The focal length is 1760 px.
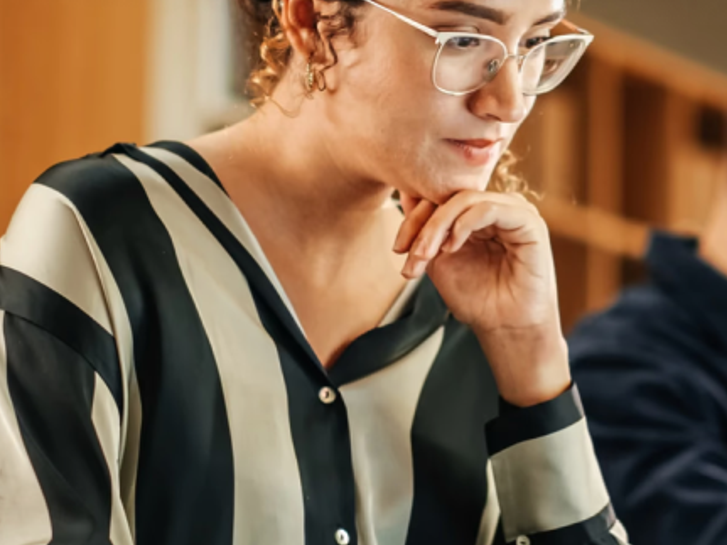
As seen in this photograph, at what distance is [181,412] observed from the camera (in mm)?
1442

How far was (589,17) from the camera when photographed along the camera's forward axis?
1.71 meters

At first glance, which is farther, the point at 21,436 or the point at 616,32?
the point at 616,32

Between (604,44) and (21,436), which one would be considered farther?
(604,44)

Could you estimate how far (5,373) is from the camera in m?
1.41

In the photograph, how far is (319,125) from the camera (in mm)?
1541

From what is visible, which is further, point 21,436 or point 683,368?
point 683,368

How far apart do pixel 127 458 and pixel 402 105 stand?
1.25 feet

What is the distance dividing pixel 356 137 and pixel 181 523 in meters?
0.36

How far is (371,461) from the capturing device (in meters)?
1.50

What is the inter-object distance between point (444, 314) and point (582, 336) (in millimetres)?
258

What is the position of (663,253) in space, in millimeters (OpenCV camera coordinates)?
(323, -20, 1875)

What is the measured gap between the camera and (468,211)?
1.51 meters

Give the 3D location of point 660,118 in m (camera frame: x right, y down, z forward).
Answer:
(0.31, -0.16, 1.82)

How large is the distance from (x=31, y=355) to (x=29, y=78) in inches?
18.4

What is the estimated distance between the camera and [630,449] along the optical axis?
1.66 metres

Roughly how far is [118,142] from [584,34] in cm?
45

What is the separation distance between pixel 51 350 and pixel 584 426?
461 millimetres

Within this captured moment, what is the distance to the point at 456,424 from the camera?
1.51 m

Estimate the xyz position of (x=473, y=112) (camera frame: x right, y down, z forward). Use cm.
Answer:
(10, -14, 155)

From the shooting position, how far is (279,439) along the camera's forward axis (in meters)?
1.47
